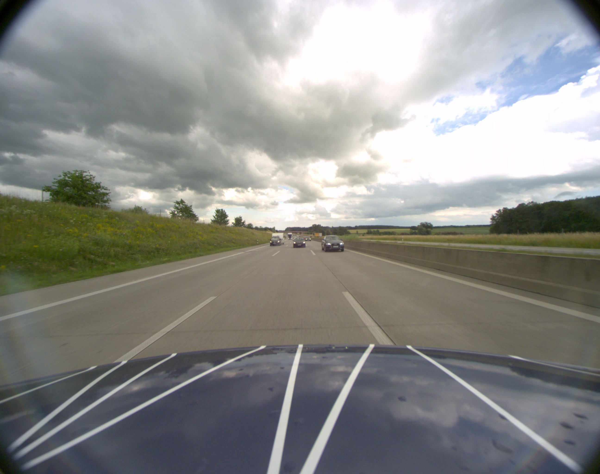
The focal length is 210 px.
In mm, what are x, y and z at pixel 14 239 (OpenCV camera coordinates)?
(-16067, 22, 11814)

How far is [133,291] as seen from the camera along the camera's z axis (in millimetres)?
7024

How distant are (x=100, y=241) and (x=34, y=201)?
8192 mm

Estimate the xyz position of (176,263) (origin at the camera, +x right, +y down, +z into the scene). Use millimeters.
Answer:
(-8682, 1706, 14664)

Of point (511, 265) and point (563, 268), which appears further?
point (511, 265)

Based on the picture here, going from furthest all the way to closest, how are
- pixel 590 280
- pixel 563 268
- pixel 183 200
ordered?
1. pixel 183 200
2. pixel 563 268
3. pixel 590 280

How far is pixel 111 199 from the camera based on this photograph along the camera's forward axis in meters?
26.9

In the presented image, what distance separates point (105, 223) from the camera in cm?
2023

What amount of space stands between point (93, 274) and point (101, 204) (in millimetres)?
22951

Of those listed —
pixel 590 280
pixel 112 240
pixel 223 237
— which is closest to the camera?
pixel 590 280

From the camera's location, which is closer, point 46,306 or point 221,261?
point 46,306

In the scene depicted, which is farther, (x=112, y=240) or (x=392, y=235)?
(x=392, y=235)

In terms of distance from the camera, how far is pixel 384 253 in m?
14.3

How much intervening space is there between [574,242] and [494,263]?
2739 centimetres

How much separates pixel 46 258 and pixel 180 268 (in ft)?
21.9

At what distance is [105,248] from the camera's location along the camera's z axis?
1491cm

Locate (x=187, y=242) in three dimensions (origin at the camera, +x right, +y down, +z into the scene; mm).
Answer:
(-14294, 456, 26485)

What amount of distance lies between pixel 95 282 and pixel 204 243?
23.4 meters

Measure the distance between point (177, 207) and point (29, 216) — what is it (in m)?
36.3

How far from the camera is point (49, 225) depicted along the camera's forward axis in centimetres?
1470

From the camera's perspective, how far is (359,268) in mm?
10126

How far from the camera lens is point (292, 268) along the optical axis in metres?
10.8

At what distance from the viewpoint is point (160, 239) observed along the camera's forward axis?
926 inches
